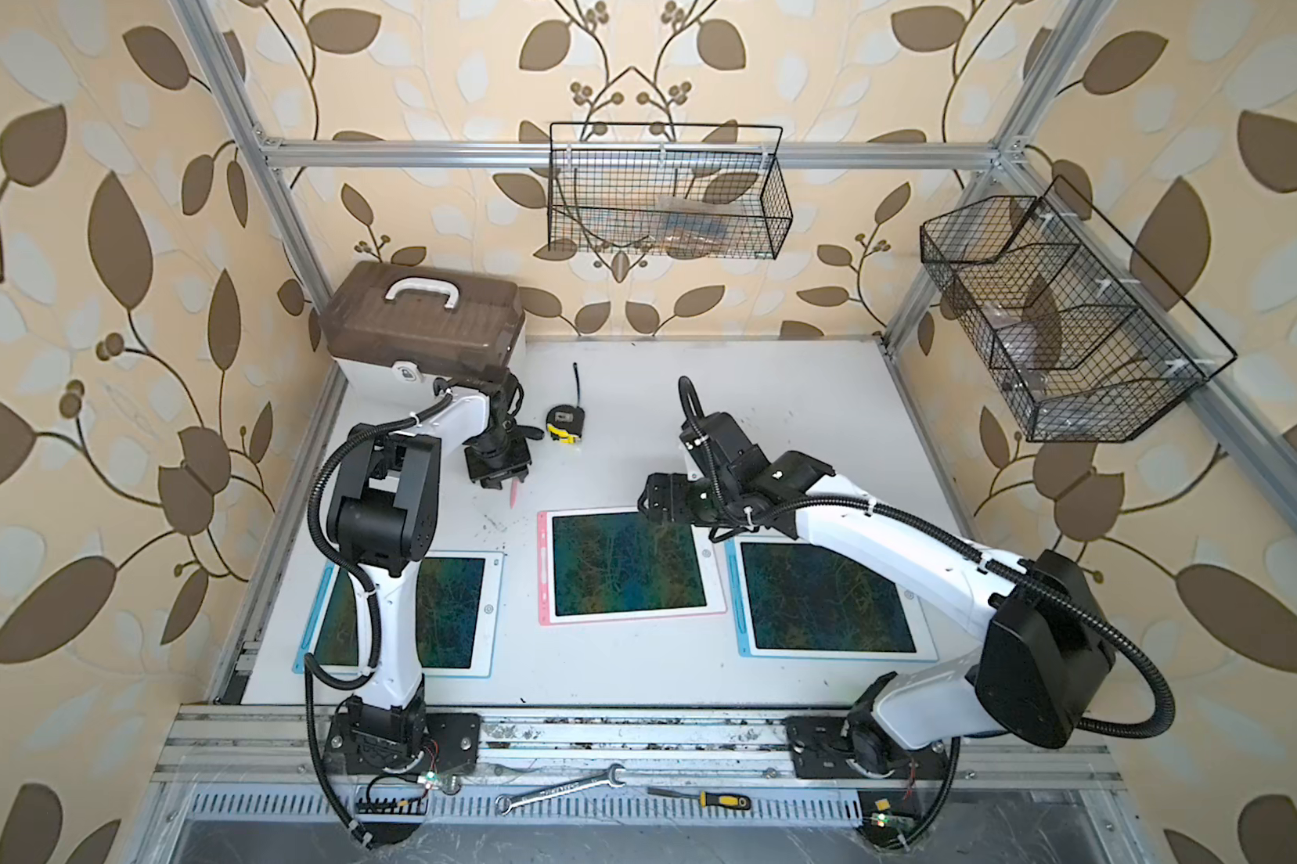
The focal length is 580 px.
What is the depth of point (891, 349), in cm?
125.0
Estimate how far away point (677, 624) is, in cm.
86.9
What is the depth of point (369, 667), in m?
0.617
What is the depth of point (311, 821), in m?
0.713
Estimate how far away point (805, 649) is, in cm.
84.3
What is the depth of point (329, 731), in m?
0.766
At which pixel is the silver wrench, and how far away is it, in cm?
(608, 777), 73.1 cm
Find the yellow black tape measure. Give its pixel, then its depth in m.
(565, 424), 1.071 m
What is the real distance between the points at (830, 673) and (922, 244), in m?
0.658
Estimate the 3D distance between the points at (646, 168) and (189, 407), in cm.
76.6
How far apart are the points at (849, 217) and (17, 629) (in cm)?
126.2
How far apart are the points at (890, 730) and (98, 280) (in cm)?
101.7
